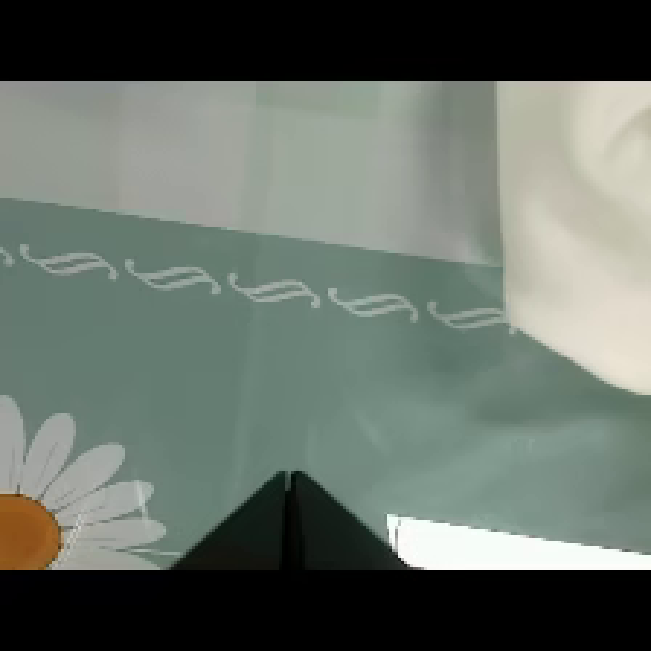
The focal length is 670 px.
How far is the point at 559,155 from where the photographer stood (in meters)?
0.219

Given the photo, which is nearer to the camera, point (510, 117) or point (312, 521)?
point (312, 521)

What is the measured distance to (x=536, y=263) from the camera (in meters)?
0.230

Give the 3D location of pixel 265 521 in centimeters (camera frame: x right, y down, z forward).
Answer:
(-0.4, 3.7, 15.5)

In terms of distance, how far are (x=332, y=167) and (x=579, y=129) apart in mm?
80

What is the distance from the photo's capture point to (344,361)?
254 millimetres

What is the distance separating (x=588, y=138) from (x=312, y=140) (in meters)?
0.090

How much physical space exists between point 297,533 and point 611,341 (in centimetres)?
14.0

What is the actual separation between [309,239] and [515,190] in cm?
7.3

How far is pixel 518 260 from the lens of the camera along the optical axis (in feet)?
0.758

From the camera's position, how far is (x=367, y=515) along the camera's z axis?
0.879 ft

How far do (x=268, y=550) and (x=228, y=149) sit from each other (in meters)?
0.141

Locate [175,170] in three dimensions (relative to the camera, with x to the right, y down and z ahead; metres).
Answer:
(-0.036, -0.065, 0.226)

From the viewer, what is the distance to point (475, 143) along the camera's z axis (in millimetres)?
227

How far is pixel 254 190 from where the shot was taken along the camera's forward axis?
0.753 ft

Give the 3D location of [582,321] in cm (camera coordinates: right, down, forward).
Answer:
(10.5, -1.4, 23.5)

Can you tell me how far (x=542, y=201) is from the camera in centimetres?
22.4

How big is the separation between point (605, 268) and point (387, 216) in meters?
0.077

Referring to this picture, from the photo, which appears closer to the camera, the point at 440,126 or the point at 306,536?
the point at 306,536

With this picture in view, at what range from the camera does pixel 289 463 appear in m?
0.258
